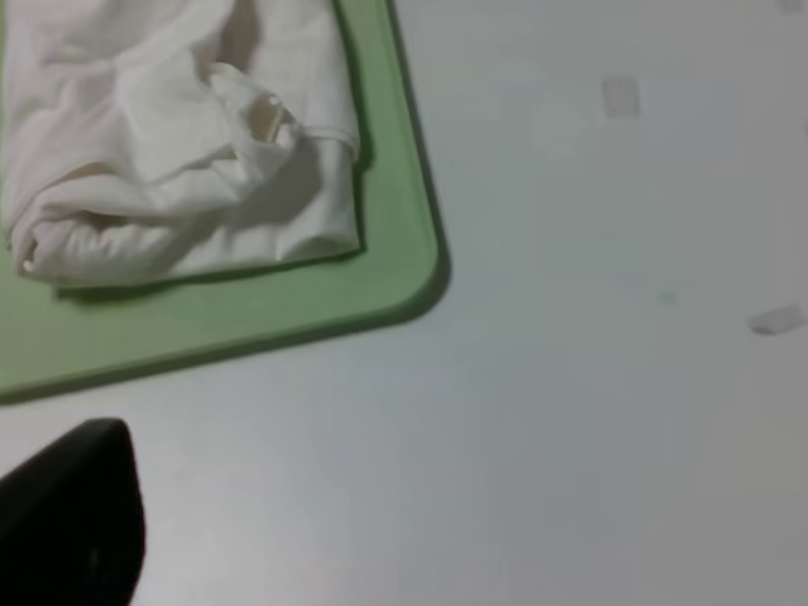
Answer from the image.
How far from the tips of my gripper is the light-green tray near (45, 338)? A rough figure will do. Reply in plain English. From the end effector fingertips to the light-green tray near (45, 338) it is 39 cm.
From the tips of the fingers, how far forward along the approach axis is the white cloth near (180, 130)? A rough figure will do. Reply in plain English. Depth-wise, along the approach, the white cloth near (180, 130) lies in front of the fingers by 34 cm.
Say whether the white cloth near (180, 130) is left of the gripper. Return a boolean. true
